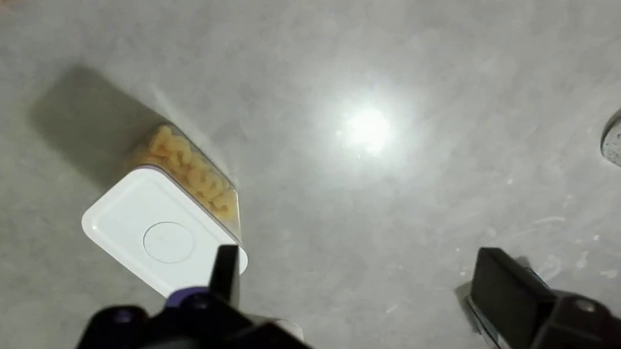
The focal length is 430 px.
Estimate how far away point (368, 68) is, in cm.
54.3
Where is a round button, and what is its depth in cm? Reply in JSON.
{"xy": [169, 240], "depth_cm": 44.8}
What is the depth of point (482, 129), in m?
0.601
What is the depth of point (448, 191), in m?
0.646
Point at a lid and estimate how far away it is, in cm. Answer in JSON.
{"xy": [145, 220], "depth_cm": 43.4}
